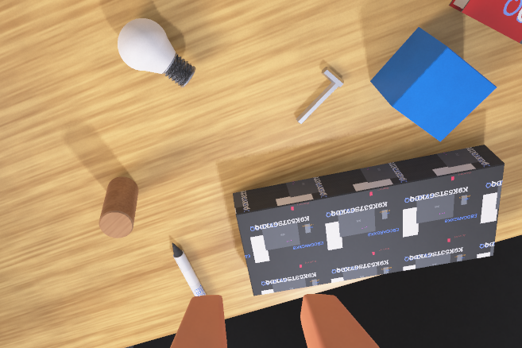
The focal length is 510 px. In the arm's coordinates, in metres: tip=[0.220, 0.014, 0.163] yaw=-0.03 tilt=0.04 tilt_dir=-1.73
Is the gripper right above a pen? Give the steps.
Pen: at (187, 271)
Spot straight below the gripper: (213, 26)
Gap right in the picture ≈ -0.018 m
Gap up in the picture ≈ -0.207 m
Picture right, in the arm's axes = (cos(yaw), sin(yaw)) = (cos(-0.03), sin(-0.03)) = (1.000, -0.030)
Picture up, in the arm's axes = (-sin(yaw), cos(yaw)) = (0.030, 1.000)
Move = gap right × picture right + gap up × picture up = -0.018 × (1.000, -0.030) + (-0.207) × (0.030, 1.000) = (-0.024, -0.206) m
Goal = tip + move = (0.220, 0.014) + (-0.024, -0.206) = (0.196, -0.192) m
Length of the move = √((-0.024)² + (-0.206)²) = 0.207 m
Lined up (within 0.02 m)? 0.207 ≥ 0.02, so no
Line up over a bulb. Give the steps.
Bulb: at (152, 51)
Spot straight below the gripper: (213, 26)
Gap right in the picture ≈ -0.039 m
Gap up in the picture ≈ -0.007 m
Picture right, in the arm's axes = (cos(yaw), sin(yaw)) = (cos(-0.03), sin(-0.03)) = (1.000, -0.030)
Picture up, in the arm's axes = (-sin(yaw), cos(yaw)) = (0.030, 1.000)
Move = gap right × picture right + gap up × picture up = -0.039 × (1.000, -0.030) + (-0.007) × (0.030, 1.000) = (-0.039, -0.006) m
Goal = tip + move = (0.220, 0.014) + (-0.039, -0.006) = (0.181, 0.008) m
Length of the move = √((-0.039)² + (-0.006)²) = 0.039 m
Lined up before the move (within 0.02 m)? 0.039 ≥ 0.02, so no
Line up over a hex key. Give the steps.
Hex key: at (323, 95)
Spot straight below the gripper: (213, 26)
Gap right in the picture ≈ 0.079 m
Gap up in the picture ≈ -0.047 m
Picture right, in the arm's axes = (cos(yaw), sin(yaw)) = (cos(-0.03), sin(-0.03)) = (1.000, -0.030)
Picture up, in the arm's axes = (-sin(yaw), cos(yaw)) = (0.030, 1.000)
Move = gap right × picture right + gap up × picture up = 0.079 × (1.000, -0.030) + (-0.047) × (0.030, 1.000) = (0.078, -0.049) m
Goal = tip + move = (0.220, 0.014) + (0.078, -0.049) = (0.298, -0.035) m
Length of the move = √(0.078² + (-0.049)²) = 0.092 m
Lined up before the move (within 0.02 m)? 0.092 ≥ 0.02, so no
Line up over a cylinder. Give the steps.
Cylinder: at (119, 207)
Spot straight below the gripper: (213, 26)
Gap right in the picture ≈ -0.067 m
Gap up in the picture ≈ -0.116 m
Picture right, in the arm's axes = (cos(yaw), sin(yaw)) = (cos(-0.03), sin(-0.03)) = (1.000, -0.030)
Picture up, in the arm's axes = (-sin(yaw), cos(yaw)) = (0.030, 1.000)
Move = gap right × picture right + gap up × picture up = -0.067 × (1.000, -0.030) + (-0.116) × (0.030, 1.000) = (-0.070, -0.114) m
Goal = tip + move = (0.220, 0.014) + (-0.070, -0.114) = (0.150, -0.100) m
Length of the move = √((-0.070)² + (-0.114)²) = 0.134 m
Lined up before the move (within 0.02 m)? 0.134 ≥ 0.02, so no
